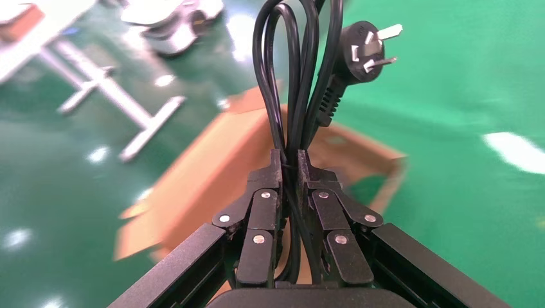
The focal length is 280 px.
The surface at [403, 80] and the surface at [251, 134]: distance? Give it in cm. 23.0 centimeters or so.
When you look at this photo, can you tell me which of the two, the surface at [216, 82] or the surface at [405, 107], is positioned farther away from the camera that took it? The surface at [216, 82] is more distant.
I wonder if the surface at [80, 176] is further away from the camera than the surface at [251, 134]. yes
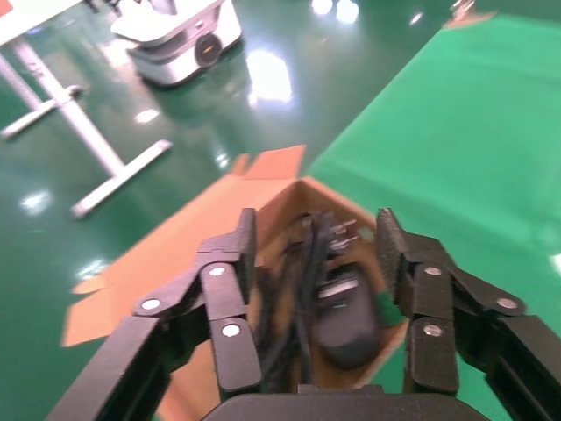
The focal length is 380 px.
The box at [185, 236] and the surface at [386, 97]: distance? Give it in cm. 32.3 centimeters or so.
When you look at this photo, can you tell me which of the two, the surface at [444, 40] or the box at [185, 236], is positioned farther away from the camera that took it? The surface at [444, 40] is more distant.
I wonder if the surface at [394, 139] is further away from the camera than the surface at [519, 234]. yes
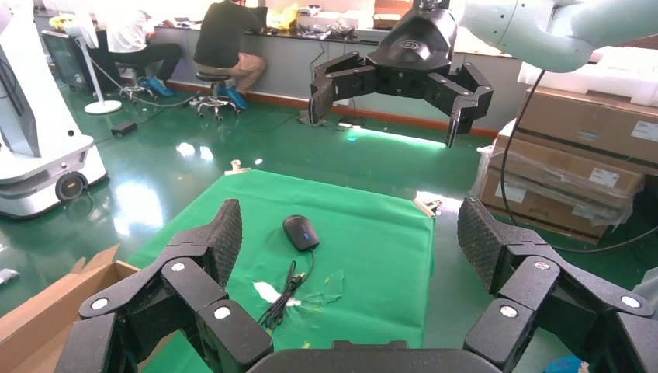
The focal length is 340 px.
The surface at [278, 88] and the mouse at [299, 231]: distance? Give it in cm. 315.9 centimeters or so.
When you look at this photo, can you tell me which of the two, the mouse at [299, 231] or the surface at [524, 221], is positioned farther away from the camera that took it? The surface at [524, 221] is more distant.
I wonder if the surface at [392, 287] is further away from the camera than the surface at [278, 88]. no
